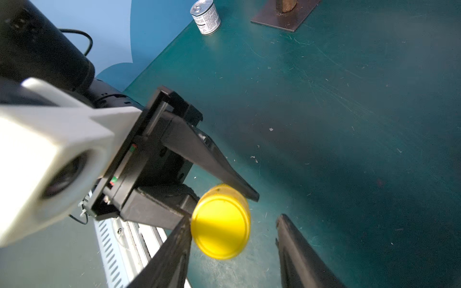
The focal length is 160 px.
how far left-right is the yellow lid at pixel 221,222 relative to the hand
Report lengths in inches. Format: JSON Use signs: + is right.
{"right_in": -0.2}
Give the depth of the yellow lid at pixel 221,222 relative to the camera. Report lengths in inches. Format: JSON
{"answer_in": 3.4}
